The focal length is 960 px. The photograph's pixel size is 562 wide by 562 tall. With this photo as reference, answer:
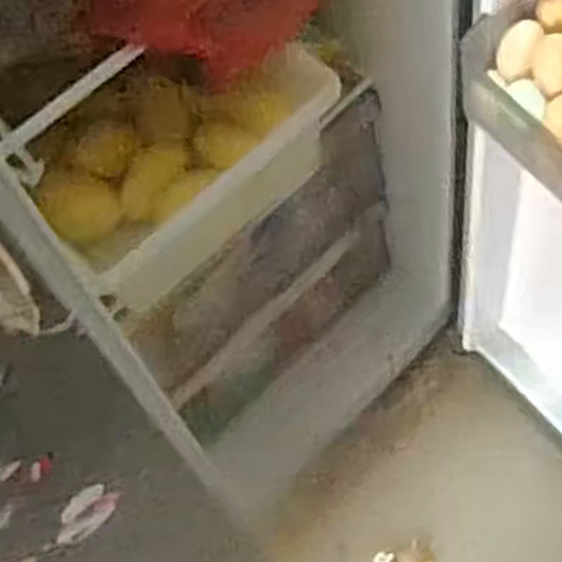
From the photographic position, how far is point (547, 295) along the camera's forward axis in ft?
4.13

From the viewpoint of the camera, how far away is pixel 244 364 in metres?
1.31

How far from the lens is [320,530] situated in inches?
54.45

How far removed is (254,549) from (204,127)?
63.5 centimetres

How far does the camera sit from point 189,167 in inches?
40.25

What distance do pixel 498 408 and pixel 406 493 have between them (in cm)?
18.5

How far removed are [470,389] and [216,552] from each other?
0.43 meters

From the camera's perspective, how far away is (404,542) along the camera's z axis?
1.38 m

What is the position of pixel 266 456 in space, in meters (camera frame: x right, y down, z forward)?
(-0.019, 0.247, 1.370)

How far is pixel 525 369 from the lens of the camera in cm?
131.3

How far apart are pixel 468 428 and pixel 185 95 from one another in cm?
67.7

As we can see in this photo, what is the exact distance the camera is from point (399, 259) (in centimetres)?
141.1

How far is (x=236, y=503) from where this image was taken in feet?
4.42

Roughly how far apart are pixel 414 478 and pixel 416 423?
8.1 centimetres

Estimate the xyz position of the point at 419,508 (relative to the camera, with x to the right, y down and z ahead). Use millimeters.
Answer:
(201, 329, 1390)

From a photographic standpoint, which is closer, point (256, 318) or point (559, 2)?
point (559, 2)

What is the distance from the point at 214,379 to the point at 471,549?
447 mm

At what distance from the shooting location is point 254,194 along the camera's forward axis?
39.95 inches

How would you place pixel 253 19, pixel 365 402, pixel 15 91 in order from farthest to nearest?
pixel 365 402, pixel 253 19, pixel 15 91

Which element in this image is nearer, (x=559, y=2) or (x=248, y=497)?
(x=559, y=2)

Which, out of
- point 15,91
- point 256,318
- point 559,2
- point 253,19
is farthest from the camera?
point 256,318

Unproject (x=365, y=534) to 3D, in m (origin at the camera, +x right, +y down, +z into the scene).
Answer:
(0.122, 0.361, 1.384)
